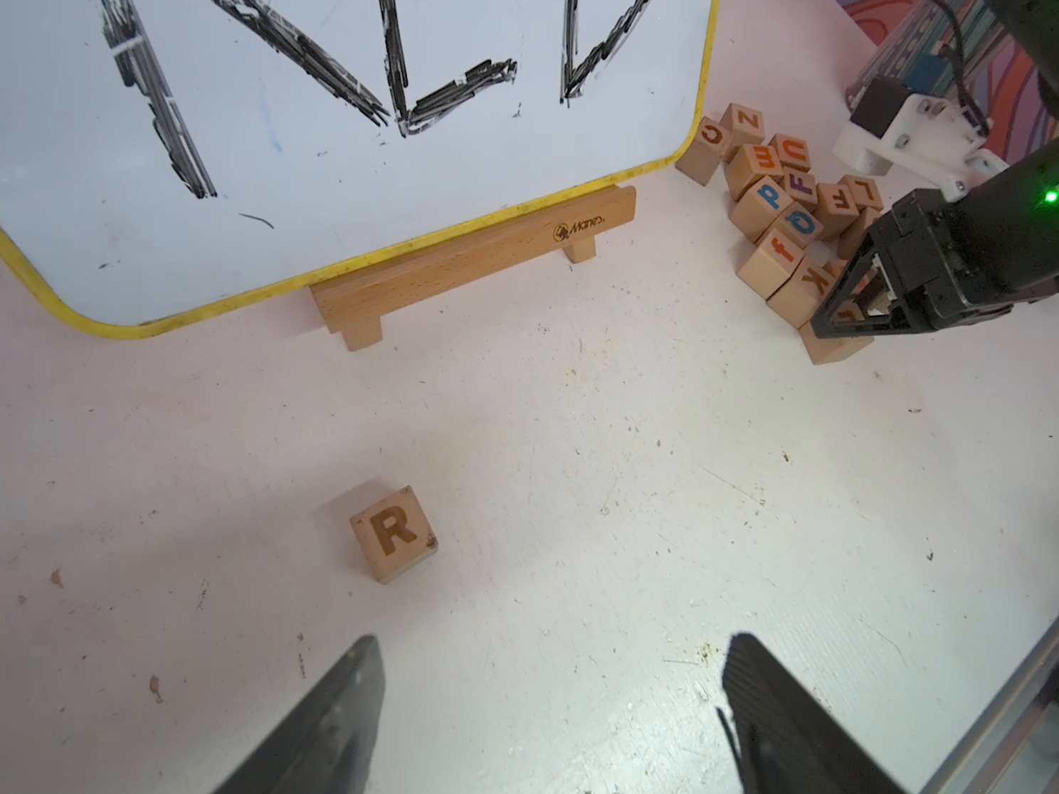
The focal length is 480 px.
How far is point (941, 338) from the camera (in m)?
0.394
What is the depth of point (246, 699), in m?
0.206
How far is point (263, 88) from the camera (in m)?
0.181
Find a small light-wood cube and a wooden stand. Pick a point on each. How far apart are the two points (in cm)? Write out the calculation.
Small light-wood cube: at (393, 532), depth ≈ 21.6 cm
Wooden stand: at (388, 286), depth ≈ 23.0 cm
Offset in the image plane ≈ 10.7 cm
Depth offset = 23.0 - 21.6 = 1.4 cm
Straight-line distance = √(offset in the image plane² + depth offset²) = √(10.7² + 1.4²) = 10.8 cm
